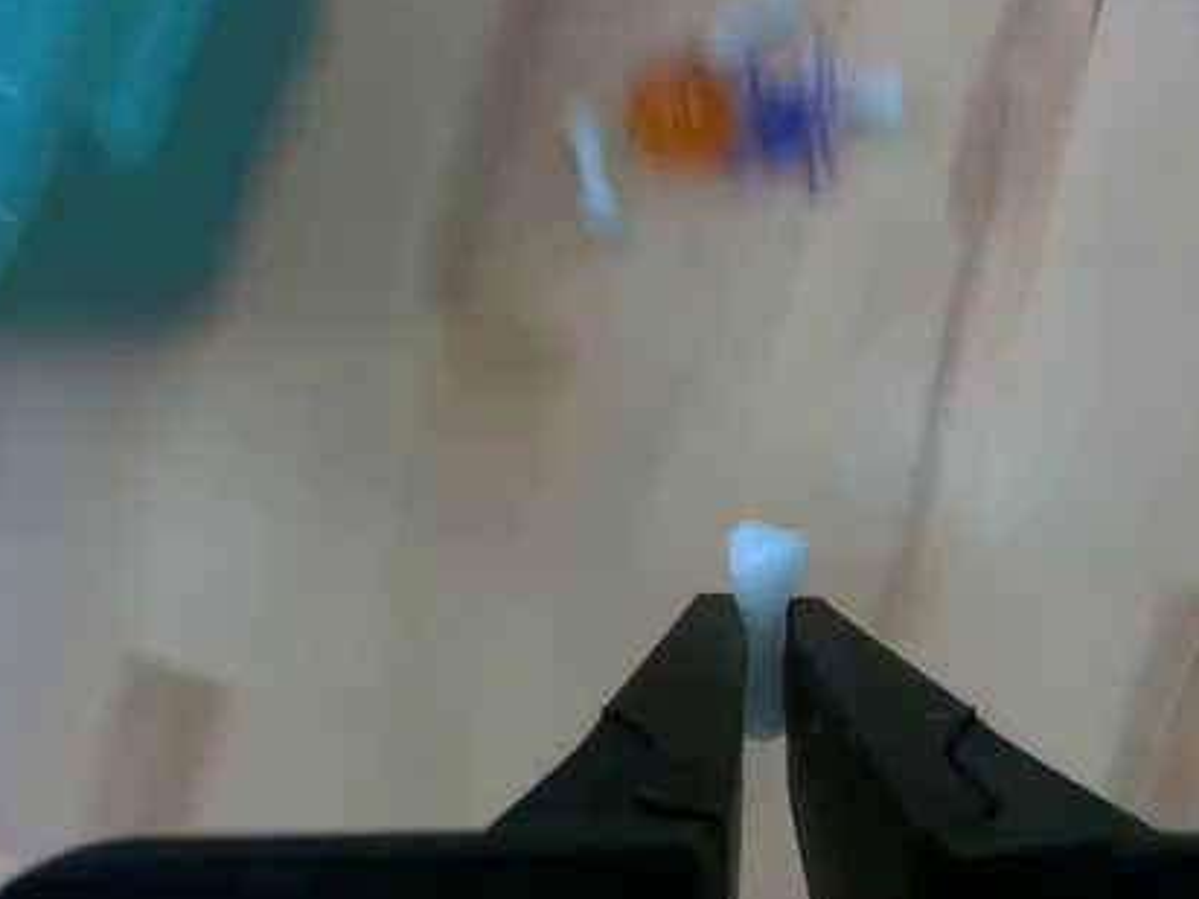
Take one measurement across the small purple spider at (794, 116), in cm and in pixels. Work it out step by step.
Real span ≈ 2.0 cm
Endpoints: (742, 114), (832, 118)
Span in pixels = √((832 − 742)² + (118 − 114)²) = 90 px
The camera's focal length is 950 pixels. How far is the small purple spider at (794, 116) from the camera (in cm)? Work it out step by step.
Distance from the camera = focal length × real span ÷ span in pixels = 950 × 2.0 ÷ 90 = 21.1 cm
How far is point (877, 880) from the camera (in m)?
0.067
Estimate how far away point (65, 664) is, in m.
0.215
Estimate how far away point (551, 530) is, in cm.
21.1
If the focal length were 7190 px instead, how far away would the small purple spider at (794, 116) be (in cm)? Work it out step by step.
Distance from the camera = focal length × real span ÷ span in pixels = 7190 × 2.0 ÷ 90 = 159.8 cm
